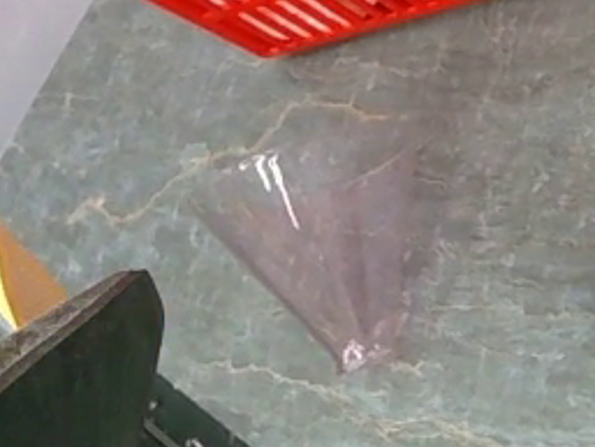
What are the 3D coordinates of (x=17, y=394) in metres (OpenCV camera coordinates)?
(-0.028, 0.017, 0.107)

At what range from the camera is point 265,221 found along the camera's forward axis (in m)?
0.569

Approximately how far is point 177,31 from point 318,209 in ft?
0.729

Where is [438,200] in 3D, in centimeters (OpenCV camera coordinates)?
(7.1, -1.2, 49.1)

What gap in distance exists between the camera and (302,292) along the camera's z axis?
530 millimetres

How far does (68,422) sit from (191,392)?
443 millimetres

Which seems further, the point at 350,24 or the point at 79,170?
the point at 79,170

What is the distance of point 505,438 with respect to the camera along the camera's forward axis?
0.419 meters

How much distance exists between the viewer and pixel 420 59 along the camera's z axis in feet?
1.766

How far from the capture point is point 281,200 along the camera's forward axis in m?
0.568

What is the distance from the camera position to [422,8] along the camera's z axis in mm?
527

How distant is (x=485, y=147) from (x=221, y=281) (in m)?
0.176

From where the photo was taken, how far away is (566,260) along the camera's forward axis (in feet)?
1.415

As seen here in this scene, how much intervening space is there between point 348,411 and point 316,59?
0.219m

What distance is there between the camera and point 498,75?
1.625 ft

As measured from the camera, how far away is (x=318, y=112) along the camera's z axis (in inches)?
22.68

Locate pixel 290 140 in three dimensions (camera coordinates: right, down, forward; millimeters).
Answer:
(-2, -48, 583)

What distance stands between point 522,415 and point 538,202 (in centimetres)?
9.8

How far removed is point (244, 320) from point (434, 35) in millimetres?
186
